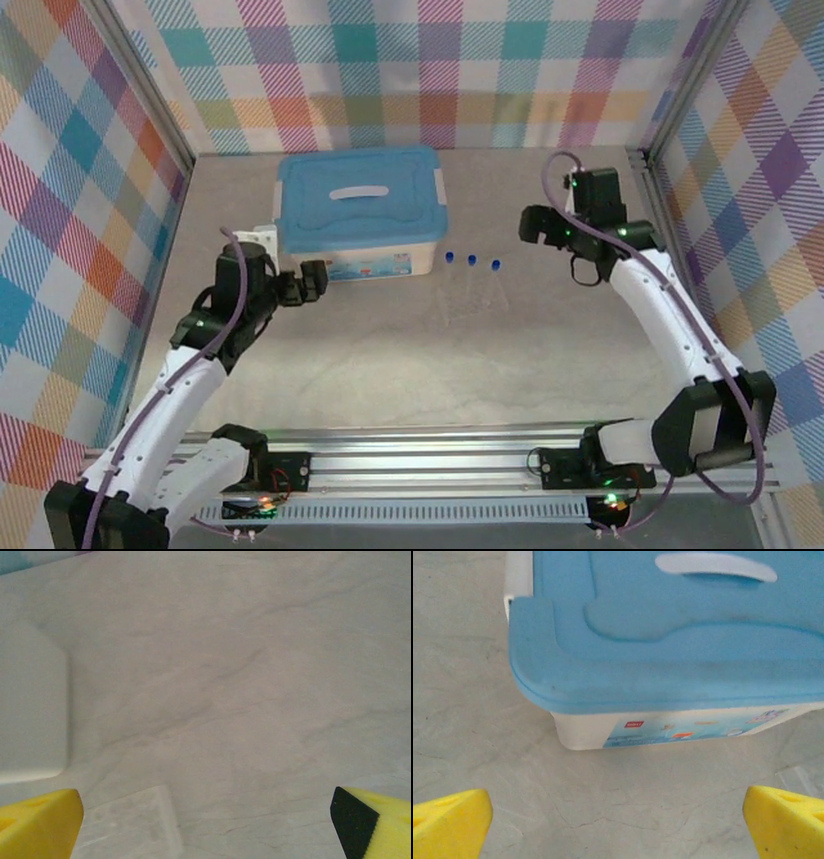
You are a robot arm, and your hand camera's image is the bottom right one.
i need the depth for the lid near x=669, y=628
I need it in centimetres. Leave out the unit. 16.4
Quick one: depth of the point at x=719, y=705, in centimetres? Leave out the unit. 15.9
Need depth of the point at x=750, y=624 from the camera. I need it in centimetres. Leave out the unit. 18.2
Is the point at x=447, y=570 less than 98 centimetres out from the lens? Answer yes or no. Yes.
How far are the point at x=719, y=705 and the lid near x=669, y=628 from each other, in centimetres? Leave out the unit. 5.9
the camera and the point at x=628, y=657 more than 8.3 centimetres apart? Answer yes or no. Yes.
